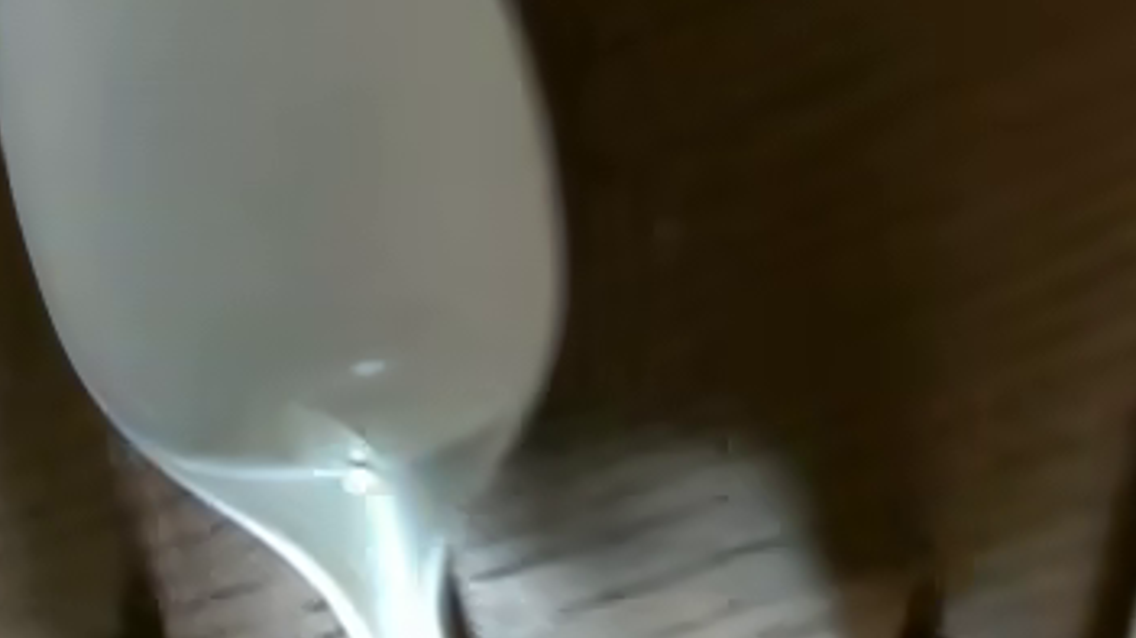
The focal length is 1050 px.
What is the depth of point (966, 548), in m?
0.091
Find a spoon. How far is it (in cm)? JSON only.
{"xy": [273, 114], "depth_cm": 7.6}
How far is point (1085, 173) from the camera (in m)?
0.078
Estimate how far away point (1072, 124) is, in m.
0.076
